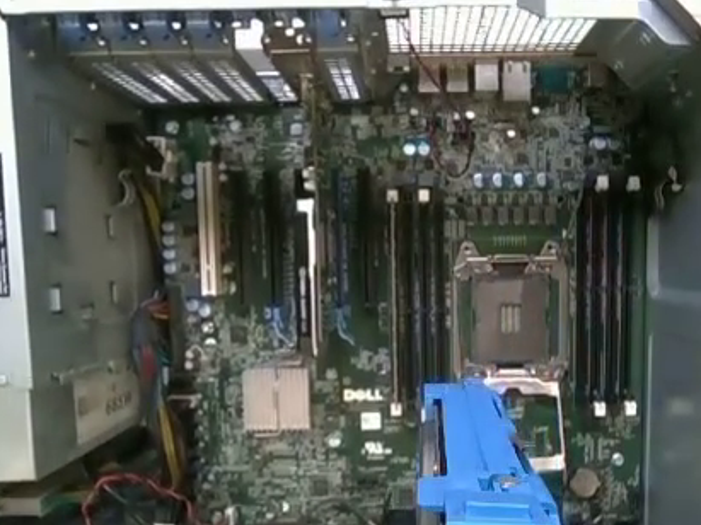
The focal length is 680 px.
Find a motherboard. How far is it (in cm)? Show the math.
Position in the image: (360, 254)
Edge pixels: (173, 321), (644, 290)
Span in pixels = √((644 - 173)² + (321 - 290)²) = 472 px
Real span ≈ 31.6 cm
Distance from the camera = focal length × real span / span in pixels = 680 × 31.6 / 472 = 45.5 cm
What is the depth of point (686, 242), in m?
0.401
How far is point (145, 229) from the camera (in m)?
0.439
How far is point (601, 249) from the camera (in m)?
0.452
